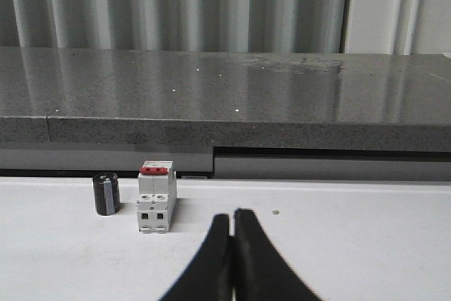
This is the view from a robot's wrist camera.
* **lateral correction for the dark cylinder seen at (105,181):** left
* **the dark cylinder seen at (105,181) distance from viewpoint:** 475 mm
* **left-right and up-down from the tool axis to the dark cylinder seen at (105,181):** left by 155 mm / down by 149 mm
